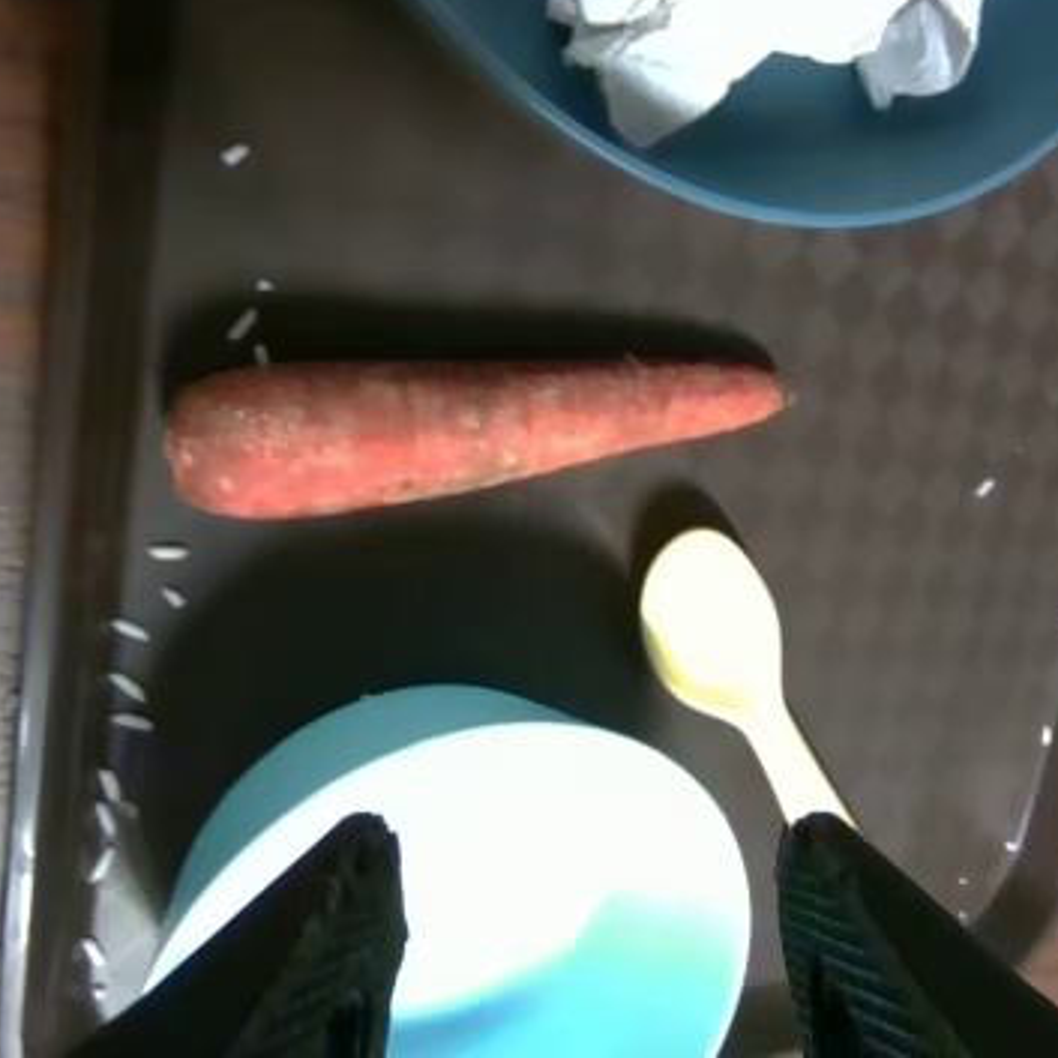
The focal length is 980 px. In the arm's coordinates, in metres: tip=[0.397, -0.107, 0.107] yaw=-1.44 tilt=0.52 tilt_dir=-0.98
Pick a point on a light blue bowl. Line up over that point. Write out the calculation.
Light blue bowl: pixel (798, 157)
Where the gripper would land: (322, 572)
Gap right in the image: about 0.087 m
Gap up in the image: about 0.079 m
Image right, in the arm's axes = (cos(yaw), sin(yaw)) = (cos(-1.44), sin(-1.44)) = (0.130, -0.991)
Image up, in the arm's axes = (-sin(yaw), cos(yaw)) = (0.991, 0.130)
Move = gap right * image right + gap up * image up = 0.087 * (0.130, -0.991) + 0.079 * (0.991, 0.130) = (0.090, -0.076) m
Goal = tip + move = (0.397, -0.107) + (0.090, -0.076) = (0.487, -0.183) m
Length of the move = sqrt(0.090^2 + (-0.076)^2) = 0.118 m
Lined up before the move (within 0.02 m)? 0.118 >= 0.02, so no
